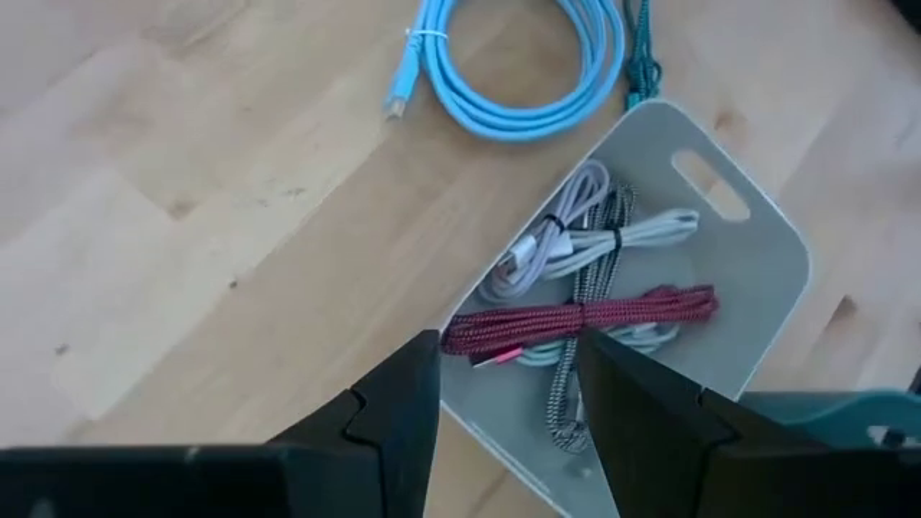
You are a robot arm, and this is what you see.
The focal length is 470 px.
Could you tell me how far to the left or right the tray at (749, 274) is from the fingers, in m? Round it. Right by 0.17 m.
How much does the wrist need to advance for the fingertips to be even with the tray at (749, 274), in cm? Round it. Approximately 17 cm.
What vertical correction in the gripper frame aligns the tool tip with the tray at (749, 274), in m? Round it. Down by 0.05 m.
